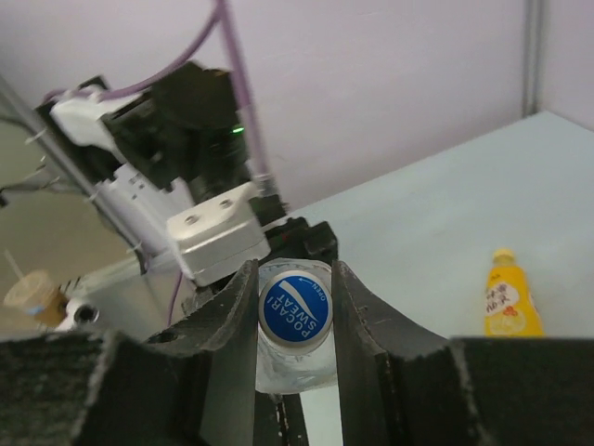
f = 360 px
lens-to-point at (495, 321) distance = 45.4 cm
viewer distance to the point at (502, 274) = 51.0 cm
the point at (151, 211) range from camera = 53.4 cm
